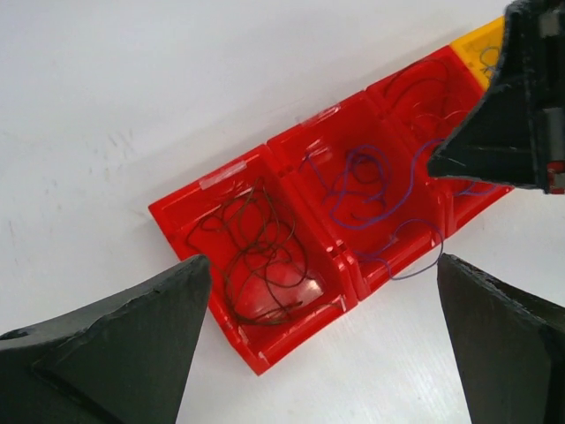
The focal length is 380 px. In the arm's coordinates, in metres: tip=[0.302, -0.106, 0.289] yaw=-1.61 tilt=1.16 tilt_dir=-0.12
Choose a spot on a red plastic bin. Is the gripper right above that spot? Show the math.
Red plastic bin: pixel (235, 218)
Spot straight below the gripper: (283, 301)
Error right in the image ≈ -0.055 m
Error up in the image ≈ 0.086 m
Image right, in the arm's axes = (cos(yaw), sin(yaw)) = (cos(-1.61), sin(-1.61)) = (-0.039, -0.999)
Image up, in the arm's axes = (-sin(yaw), cos(yaw)) = (0.999, -0.039)
Move = error right * image right + error up * image up = -0.055 * (-0.039, -0.999) + 0.086 * (0.999, -0.039) = (0.088, 0.052) m
Goal = tip + move = (0.302, -0.106) + (0.088, 0.052) = (0.390, -0.054) m
Length of the move = sqrt(0.088^2 + 0.052^2) = 0.102 m
Lined up (within 0.02 m)? 0.102 >= 0.02, so no
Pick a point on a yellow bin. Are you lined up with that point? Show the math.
Yellow bin: pixel (477, 48)
Spot straight below the gripper: (283, 301)
Error right in the image ≈ 0.212 m
Error up in the image ≈ 0.292 m
Image right, in the arm's axes = (cos(yaw), sin(yaw)) = (cos(-1.61), sin(-1.61)) = (-0.039, -0.999)
Image up, in the arm's axes = (-sin(yaw), cos(yaw)) = (0.999, -0.039)
Move = error right * image right + error up * image up = 0.212 * (-0.039, -0.999) + 0.292 * (0.999, -0.039) = (0.283, -0.223) m
Goal = tip + move = (0.302, -0.106) + (0.283, -0.223) = (0.585, -0.329) m
Length of the move = sqrt(0.283^2 + (-0.223)^2) = 0.360 m
Lined up (within 0.02 m)? 0.360 >= 0.02, so no
